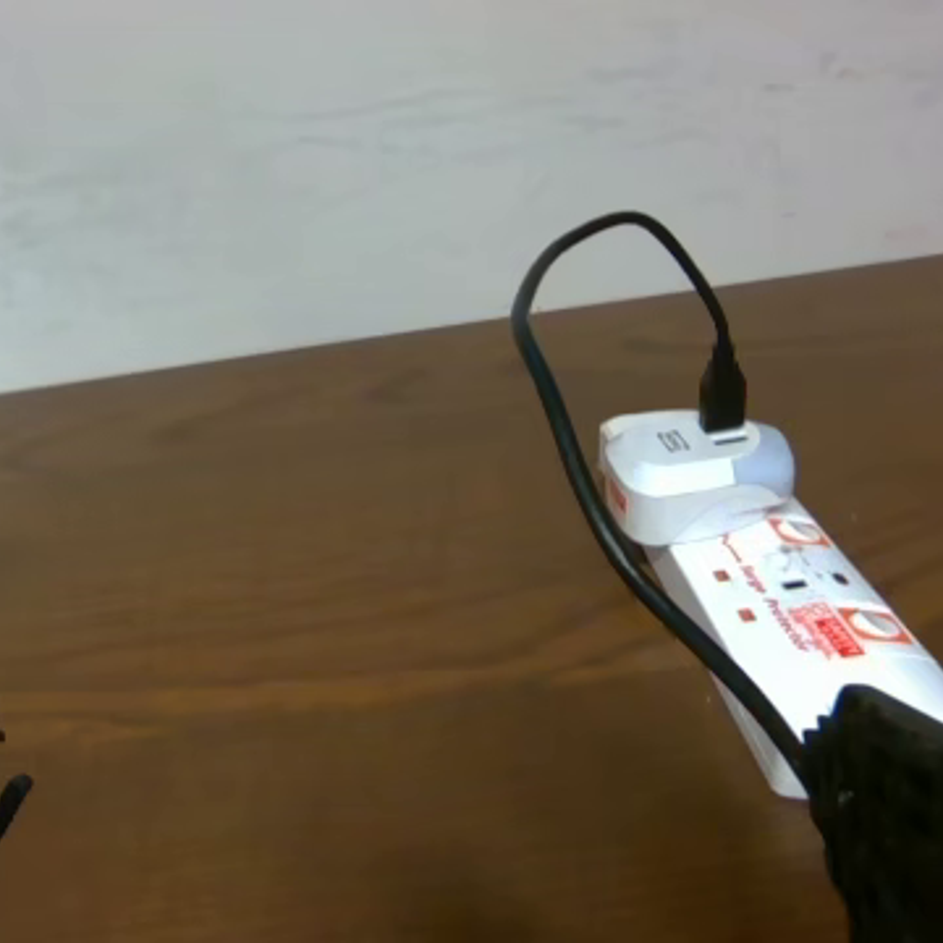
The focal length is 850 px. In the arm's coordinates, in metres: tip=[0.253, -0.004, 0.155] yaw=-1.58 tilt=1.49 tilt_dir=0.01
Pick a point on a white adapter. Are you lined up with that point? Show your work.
White adapter: pixel (692, 470)
Spot straight below the gripper: below the image
Gap right in the image ≈ 0.104 m
Gap up in the image ≈ 0.219 m
Image right, in the arm's axes = (cos(yaw), sin(yaw)) = (cos(-1.58), sin(-1.58)) = (-0.009, -1.000)
Image up, in the arm's axes = (-sin(yaw), cos(yaw)) = (1.000, -0.009)
Move = gap right × image right + gap up × image up = 0.104 × (-0.009, -1.000) + 0.219 × (1.000, -0.009) = (0.218, -0.106) m
Goal = tip + move = (0.253, -0.004) + (0.218, -0.106) = (0.471, -0.110) m
Length of the move = √(0.218² + (-0.106)²) = 0.242 m
Lined up (within 0.02 m)? 0.242 ≥ 0.02, so no
